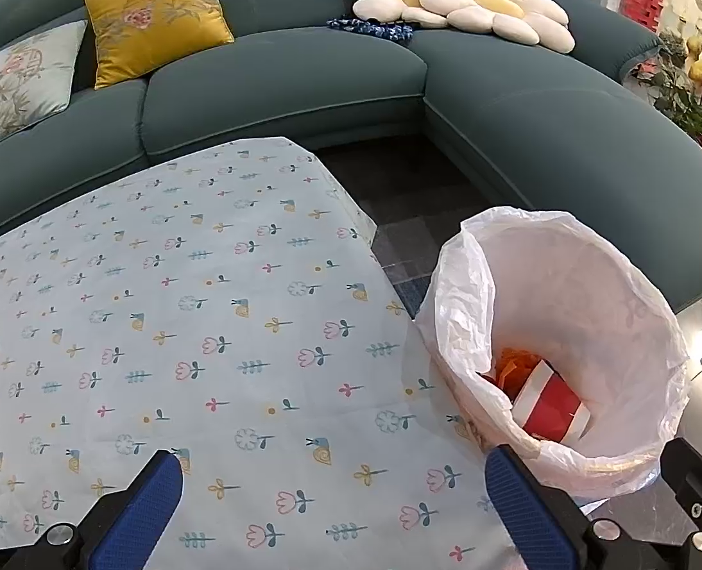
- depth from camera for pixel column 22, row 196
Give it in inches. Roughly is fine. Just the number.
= 27
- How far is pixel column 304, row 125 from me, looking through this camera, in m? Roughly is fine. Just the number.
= 0.87
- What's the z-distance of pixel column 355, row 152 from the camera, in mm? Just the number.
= 1265
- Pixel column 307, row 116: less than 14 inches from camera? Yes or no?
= No.
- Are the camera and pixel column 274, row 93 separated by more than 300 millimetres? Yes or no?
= Yes.
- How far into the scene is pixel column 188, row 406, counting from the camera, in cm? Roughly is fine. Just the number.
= 26
